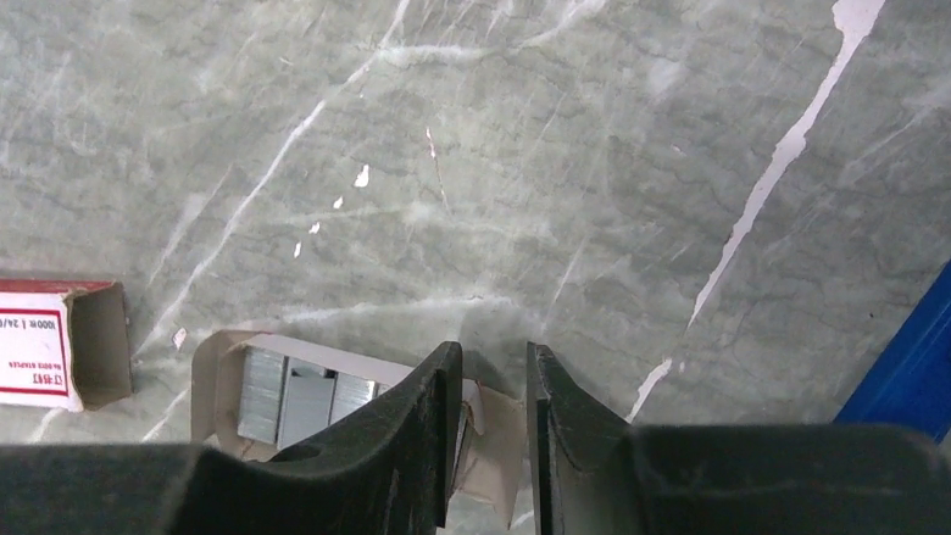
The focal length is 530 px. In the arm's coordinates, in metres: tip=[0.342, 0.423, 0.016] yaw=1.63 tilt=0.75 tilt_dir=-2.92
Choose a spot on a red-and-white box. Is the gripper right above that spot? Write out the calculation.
Red-and-white box: pixel (57, 332)
Where the gripper would land: (498, 351)
Offset right in the image ≈ -0.131 m
Offset up in the image ≈ 0.006 m
Image right, in the arm's axes = (cos(yaw), sin(yaw)) = (cos(1.63), sin(1.63)) = (-0.059, 0.998)
Image up, in the arm's axes = (-sin(yaw), cos(yaw)) = (-0.998, -0.059)
Move = offset right × image right + offset up × image up = -0.131 × (-0.059, 0.998) + 0.006 × (-0.998, -0.059) = (0.002, -0.131) m
Goal = tip + move = (0.342, 0.423) + (0.002, -0.131) = (0.344, 0.292) m
Distance to move = √(0.002² + (-0.131)²) = 0.131 m
Lined up (within 0.02 m)? 0.131 ≥ 0.02, so no
